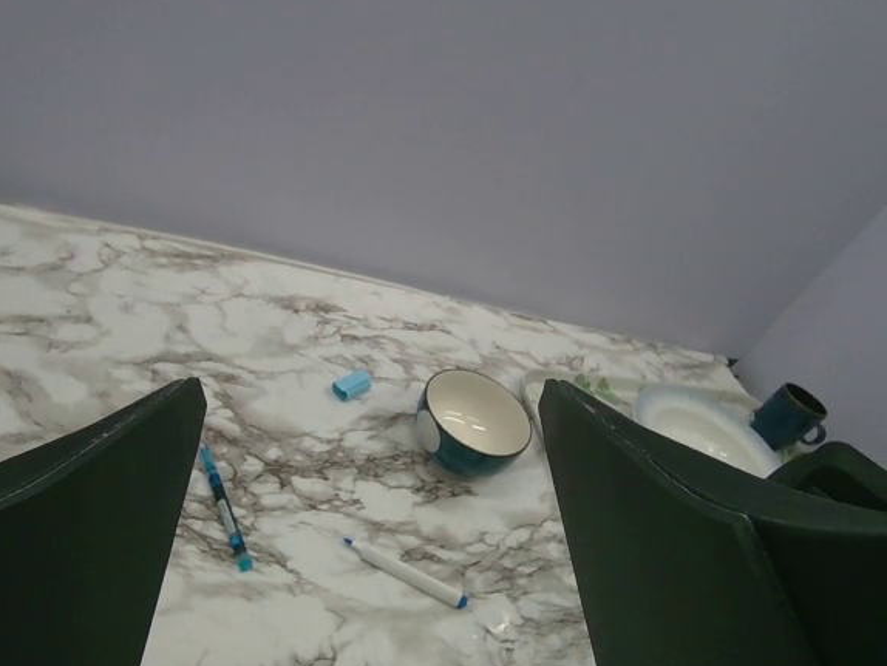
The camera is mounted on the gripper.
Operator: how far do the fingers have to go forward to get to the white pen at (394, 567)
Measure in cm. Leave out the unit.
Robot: 8.0
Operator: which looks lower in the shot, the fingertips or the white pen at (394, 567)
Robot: the white pen at (394, 567)
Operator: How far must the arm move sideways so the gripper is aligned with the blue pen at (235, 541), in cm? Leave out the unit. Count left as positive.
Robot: 11.7
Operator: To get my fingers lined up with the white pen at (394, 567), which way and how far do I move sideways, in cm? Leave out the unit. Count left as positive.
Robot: -0.5
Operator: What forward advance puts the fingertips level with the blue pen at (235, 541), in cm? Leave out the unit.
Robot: 8.6
